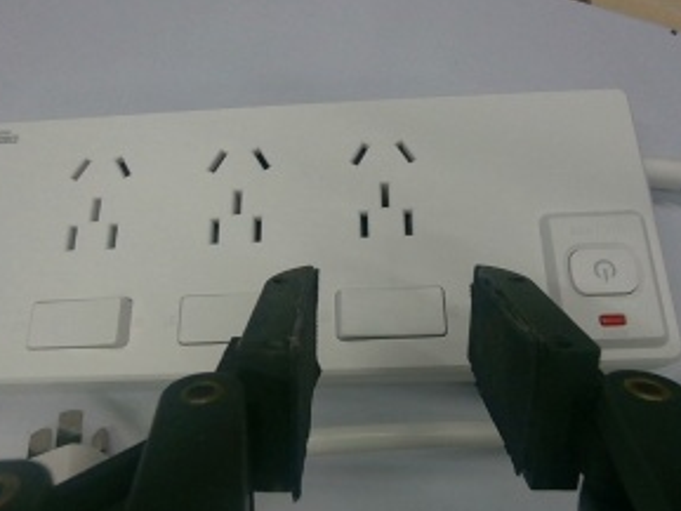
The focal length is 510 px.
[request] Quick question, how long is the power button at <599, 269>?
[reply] approx. 1.7 centimeters
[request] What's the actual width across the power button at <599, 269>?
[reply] approx. 1.2 centimeters
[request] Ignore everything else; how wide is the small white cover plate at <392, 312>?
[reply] approx. 1.4 centimeters
